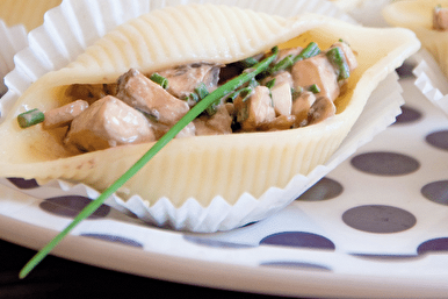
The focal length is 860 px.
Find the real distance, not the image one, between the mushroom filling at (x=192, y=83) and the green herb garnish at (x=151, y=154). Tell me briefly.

About 18 mm apart.

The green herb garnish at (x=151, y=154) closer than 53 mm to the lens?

No

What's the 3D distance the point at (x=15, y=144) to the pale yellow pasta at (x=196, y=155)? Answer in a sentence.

I get 25 mm.

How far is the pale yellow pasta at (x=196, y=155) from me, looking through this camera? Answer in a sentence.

The camera is 119 mm from the pale yellow pasta at (x=196, y=155).

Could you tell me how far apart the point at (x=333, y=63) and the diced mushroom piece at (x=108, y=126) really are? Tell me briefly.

39 mm or so.

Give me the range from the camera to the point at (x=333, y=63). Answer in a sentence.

Its depth is about 135 mm.

